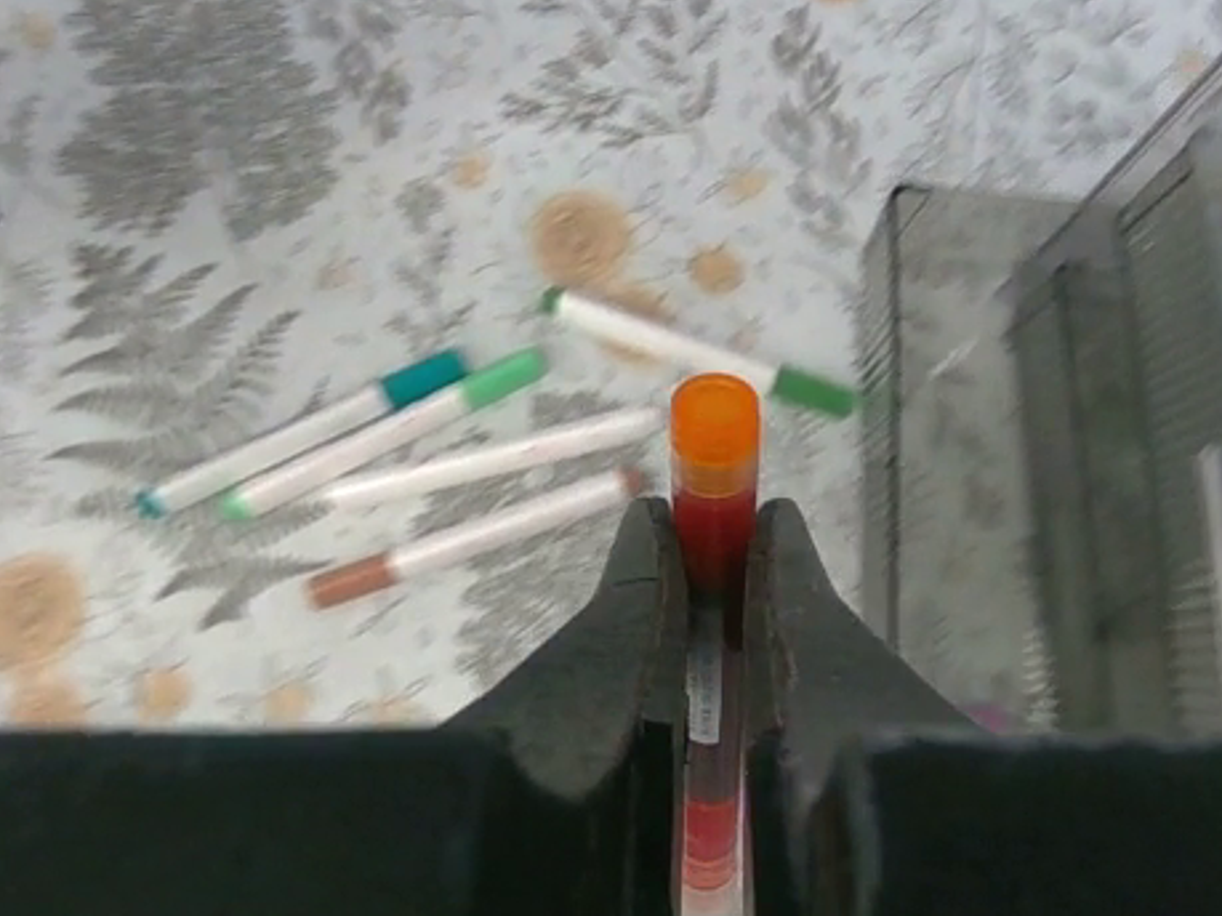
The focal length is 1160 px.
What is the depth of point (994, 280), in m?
0.458
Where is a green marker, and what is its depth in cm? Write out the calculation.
Position in the image: (286, 483)
Opposite edges: (221, 514), (543, 360)
Apparent size = √((543 - 221)² + (514 - 360)²) = 357 px
Real size ≈ 12.6 cm
Depth = focal length × real size / apparent size = 1160 × 12.6 / 357 = 40.9 cm
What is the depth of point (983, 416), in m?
0.445
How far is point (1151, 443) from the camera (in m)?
0.325
